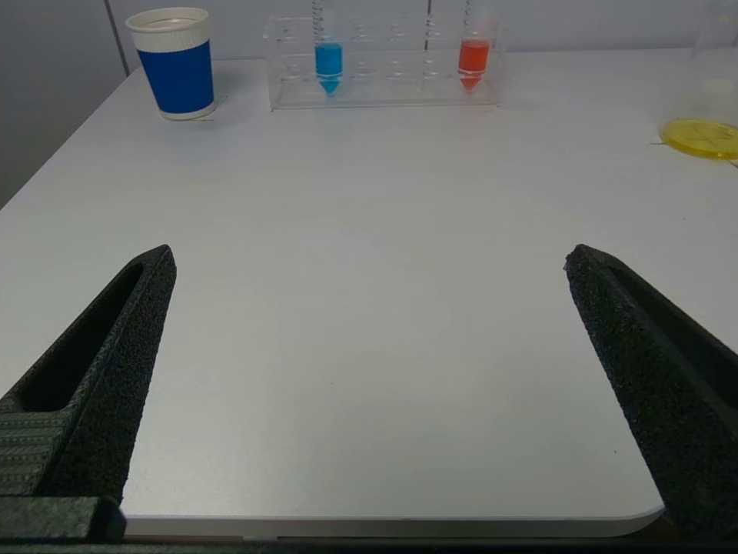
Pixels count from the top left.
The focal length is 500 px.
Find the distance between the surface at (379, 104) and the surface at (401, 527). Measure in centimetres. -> ~43.7 centimetres
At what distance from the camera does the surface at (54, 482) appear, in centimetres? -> ~6.3 centimetres
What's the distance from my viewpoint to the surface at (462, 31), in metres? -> ~0.654 metres
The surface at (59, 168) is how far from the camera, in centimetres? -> ~43.2 centimetres
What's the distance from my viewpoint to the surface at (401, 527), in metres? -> ~0.209 metres
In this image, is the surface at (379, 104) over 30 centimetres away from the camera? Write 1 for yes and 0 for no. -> 1
